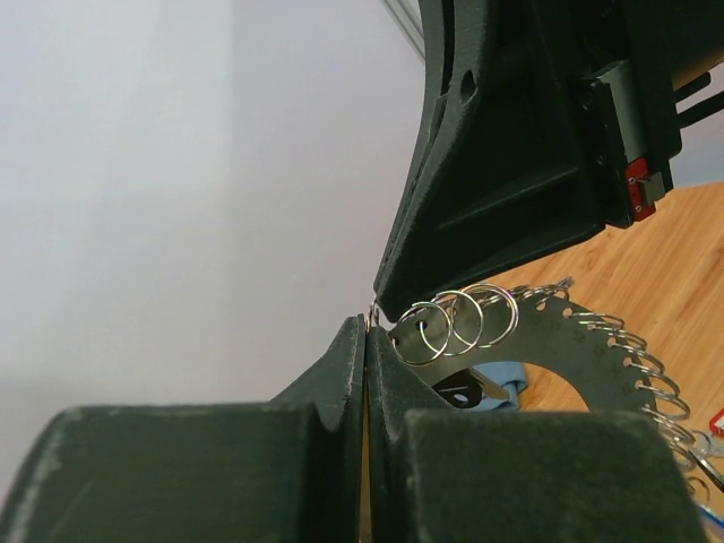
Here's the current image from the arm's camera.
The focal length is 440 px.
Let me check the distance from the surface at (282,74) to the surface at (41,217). 44.3 cm.
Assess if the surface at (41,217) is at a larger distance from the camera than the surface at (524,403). Yes.
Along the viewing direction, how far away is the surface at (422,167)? 15.3 cm.
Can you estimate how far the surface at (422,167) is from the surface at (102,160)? 67.2 cm.
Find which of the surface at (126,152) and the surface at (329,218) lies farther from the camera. The surface at (329,218).
